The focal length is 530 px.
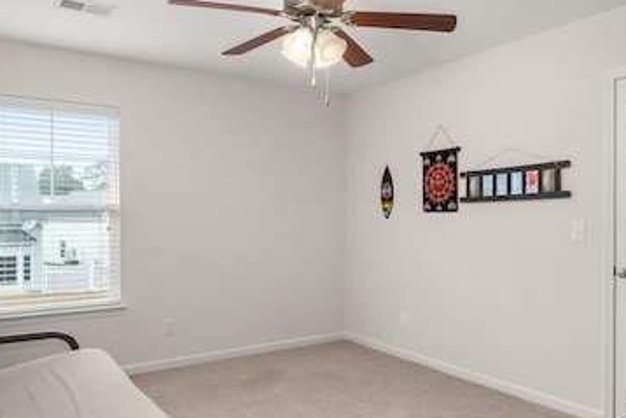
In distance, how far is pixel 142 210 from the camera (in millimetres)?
4456

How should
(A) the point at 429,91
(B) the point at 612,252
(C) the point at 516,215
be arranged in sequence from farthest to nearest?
1. (A) the point at 429,91
2. (C) the point at 516,215
3. (B) the point at 612,252

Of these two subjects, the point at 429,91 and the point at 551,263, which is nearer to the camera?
the point at 551,263

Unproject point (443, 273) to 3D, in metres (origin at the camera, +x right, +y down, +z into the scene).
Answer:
(1.09, 0.54, 4.32)

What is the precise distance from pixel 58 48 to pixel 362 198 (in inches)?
113

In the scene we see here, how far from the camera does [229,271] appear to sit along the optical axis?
4.85m

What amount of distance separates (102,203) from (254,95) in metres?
1.66

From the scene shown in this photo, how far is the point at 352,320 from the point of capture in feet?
17.6

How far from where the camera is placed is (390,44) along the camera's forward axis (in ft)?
12.6

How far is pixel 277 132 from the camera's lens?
5115 millimetres

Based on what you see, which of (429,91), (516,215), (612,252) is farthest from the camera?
(429,91)

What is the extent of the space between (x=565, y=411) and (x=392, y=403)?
3.72 ft

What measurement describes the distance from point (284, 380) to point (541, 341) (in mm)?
1939

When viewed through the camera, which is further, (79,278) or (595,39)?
(79,278)

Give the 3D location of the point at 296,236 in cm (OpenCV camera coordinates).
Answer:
(-15, 28, 521)

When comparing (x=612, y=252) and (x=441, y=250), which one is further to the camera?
(x=441, y=250)

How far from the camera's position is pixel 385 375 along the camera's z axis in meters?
4.21

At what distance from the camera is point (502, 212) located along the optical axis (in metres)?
3.82

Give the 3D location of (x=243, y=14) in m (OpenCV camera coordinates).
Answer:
(-0.42, -1.20, 3.37)

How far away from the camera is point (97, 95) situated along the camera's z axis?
4.30 m

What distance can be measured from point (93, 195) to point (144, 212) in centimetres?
40

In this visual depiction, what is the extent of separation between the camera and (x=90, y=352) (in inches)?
128

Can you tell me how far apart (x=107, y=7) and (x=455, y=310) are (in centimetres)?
326
